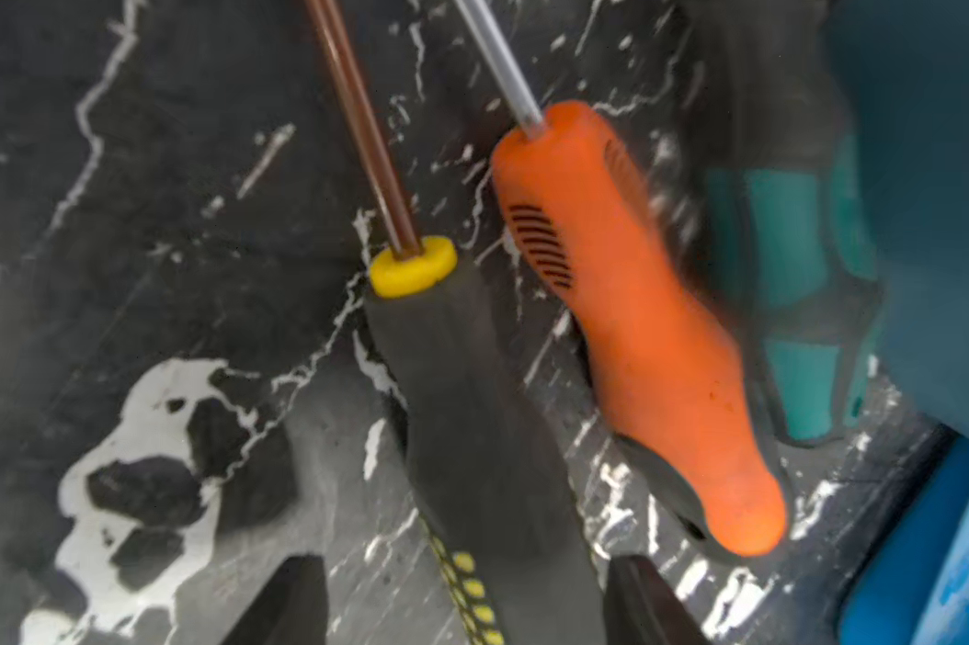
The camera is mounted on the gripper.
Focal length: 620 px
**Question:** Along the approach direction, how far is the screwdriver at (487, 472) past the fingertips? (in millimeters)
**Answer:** approximately 11 millimeters

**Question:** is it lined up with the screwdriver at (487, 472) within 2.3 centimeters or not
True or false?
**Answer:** true

